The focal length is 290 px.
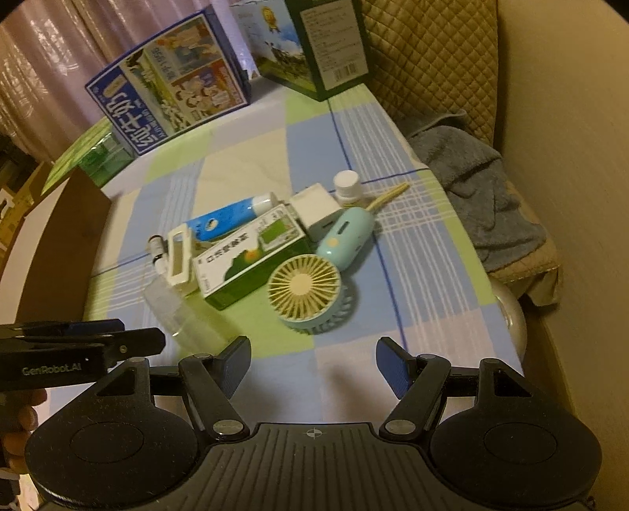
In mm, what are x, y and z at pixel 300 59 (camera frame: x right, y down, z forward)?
(-23, -335, 380)

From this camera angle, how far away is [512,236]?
1.778ft

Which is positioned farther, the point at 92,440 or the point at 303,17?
the point at 303,17

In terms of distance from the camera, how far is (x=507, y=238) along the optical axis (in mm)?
543

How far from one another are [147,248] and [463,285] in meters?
0.407

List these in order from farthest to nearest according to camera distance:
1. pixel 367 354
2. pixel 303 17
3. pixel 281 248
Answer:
pixel 303 17 > pixel 281 248 > pixel 367 354

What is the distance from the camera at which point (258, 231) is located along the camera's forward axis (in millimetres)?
294

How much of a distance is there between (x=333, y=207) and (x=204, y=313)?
0.577 feet

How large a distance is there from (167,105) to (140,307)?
1.317 ft

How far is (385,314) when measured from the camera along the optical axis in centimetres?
24.9

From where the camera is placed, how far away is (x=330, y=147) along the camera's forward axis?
1.237 ft

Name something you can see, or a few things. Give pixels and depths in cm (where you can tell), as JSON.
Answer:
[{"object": "bottle", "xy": [185, 315]}, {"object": "fan", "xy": [305, 288], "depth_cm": 24.2}]

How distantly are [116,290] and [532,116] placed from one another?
0.990m

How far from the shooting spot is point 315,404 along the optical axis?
0.741ft

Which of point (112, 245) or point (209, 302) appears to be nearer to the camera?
point (209, 302)

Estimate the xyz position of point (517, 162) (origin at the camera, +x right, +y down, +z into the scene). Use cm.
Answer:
(61.5, -32.9, 69.4)

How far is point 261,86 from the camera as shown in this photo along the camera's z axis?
0.542m

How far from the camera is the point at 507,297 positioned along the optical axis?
1.232 ft
